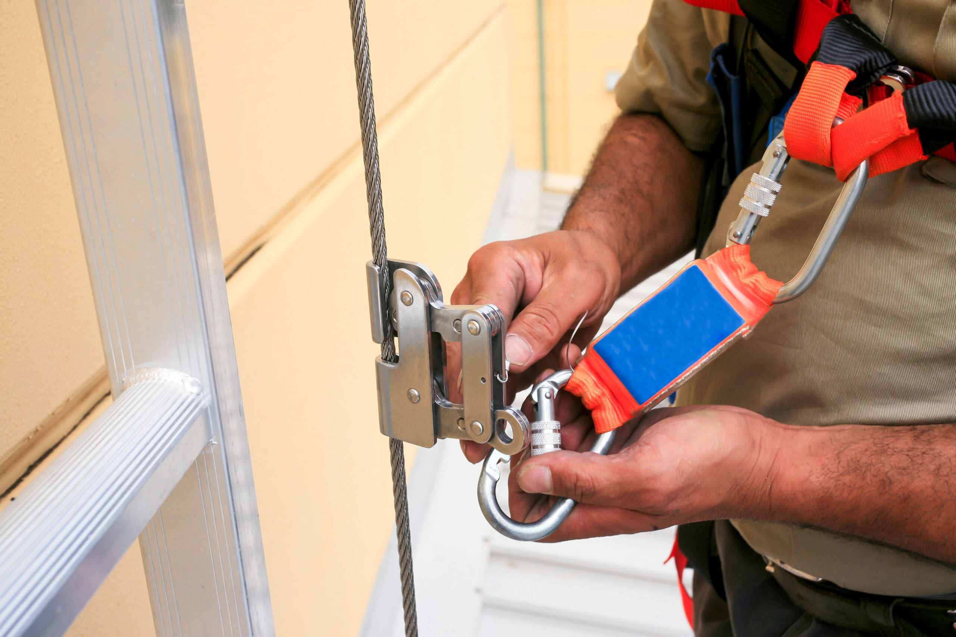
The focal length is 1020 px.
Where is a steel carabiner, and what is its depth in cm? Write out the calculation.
Position in the image: (539, 446)
Edges: (507, 535), (568, 369)
Apparent size = √((568 − 507)² + (535 − 369)²) = 177 px
Physical size ≈ 10.0 cm
Depth = focal length × physical size / apparent size = 1020 × 10.0 / 177 = 57.6 cm
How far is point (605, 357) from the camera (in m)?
0.59
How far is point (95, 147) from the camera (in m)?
0.40
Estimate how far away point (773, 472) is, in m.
0.58
